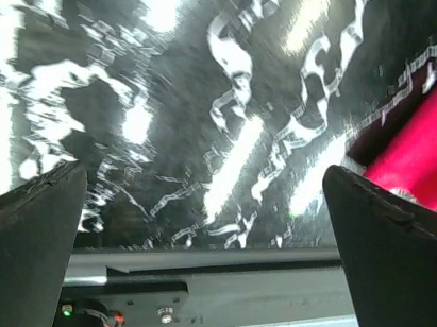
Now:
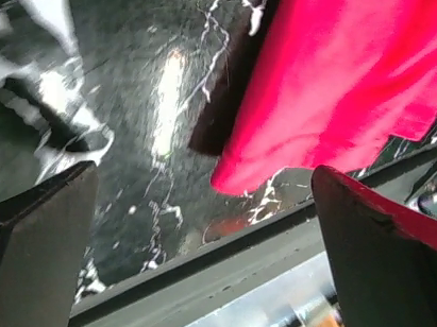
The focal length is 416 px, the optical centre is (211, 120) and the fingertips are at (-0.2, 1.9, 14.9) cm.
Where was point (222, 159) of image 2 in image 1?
[373, 166]
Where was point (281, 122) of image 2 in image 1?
[426, 147]
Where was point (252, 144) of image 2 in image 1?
[402, 159]
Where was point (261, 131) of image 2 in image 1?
[410, 151]
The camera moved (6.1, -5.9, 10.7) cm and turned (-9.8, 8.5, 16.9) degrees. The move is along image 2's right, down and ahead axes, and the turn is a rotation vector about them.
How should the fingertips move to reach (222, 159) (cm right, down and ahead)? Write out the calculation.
In image 1: (373, 166)
Lens distortion: small
With the camera's turn undone = (373, 166) rotated by (9.8, -8.5, -16.9) degrees = (302, 57)
Parallax in y = 57 - 159 = -102 px
Pixels from centre = 57 - 120 = -63 px
Depth = (focal length * move down - pixels from centre * move ahead) / parallax = (416 * (-5.9) - (-63) * 10.7) / (-102) = (-2454.4 - (-674.1)) / (-102) = -1780.3 / (-102) = 17.5 cm
Right of the camera = (x - centre x) * depth / focal length = (222 - 211) * 17.5 / 416 = 0.5 cm
Down from the camera = (y - centre y) * depth / focal length = (159 - 120) * 17.5 / 416 = 1.6 cm
Offset = (right, down, depth) - fingertips = (0.5, 1.6, 17.5) - (-0.2, 1.9, 14.9) = (0.7, -0.3, 2.6) cm
Between the fingers? no
